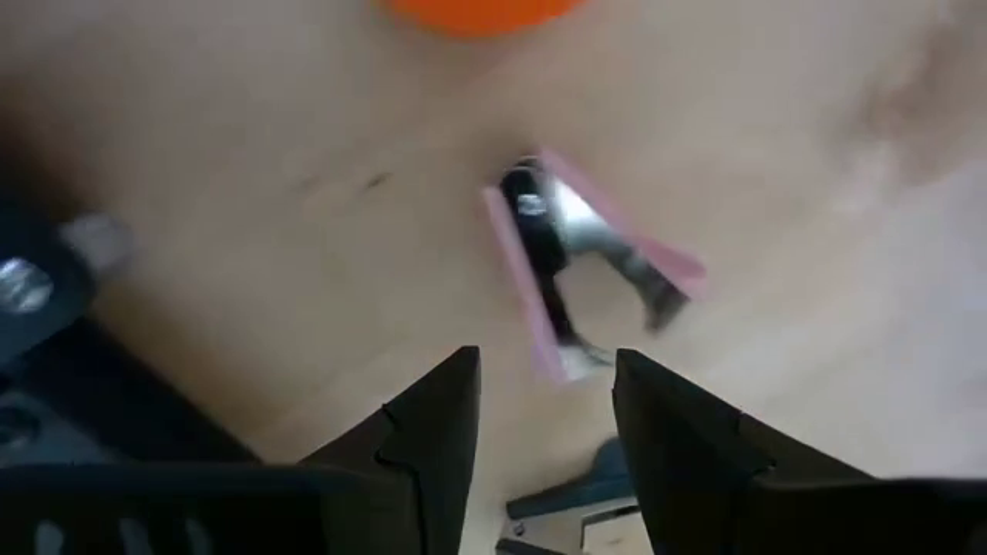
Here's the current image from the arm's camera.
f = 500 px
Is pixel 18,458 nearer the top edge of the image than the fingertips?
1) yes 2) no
2) no
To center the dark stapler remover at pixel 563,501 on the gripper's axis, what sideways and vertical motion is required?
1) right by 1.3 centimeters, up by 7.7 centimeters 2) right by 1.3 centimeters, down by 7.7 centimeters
2) right by 1.3 centimeters, down by 7.7 centimeters
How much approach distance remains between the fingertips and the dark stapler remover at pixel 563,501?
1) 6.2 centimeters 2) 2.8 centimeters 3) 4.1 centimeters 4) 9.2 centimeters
3) 4.1 centimeters
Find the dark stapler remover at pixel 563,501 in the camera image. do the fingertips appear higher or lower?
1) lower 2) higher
2) higher
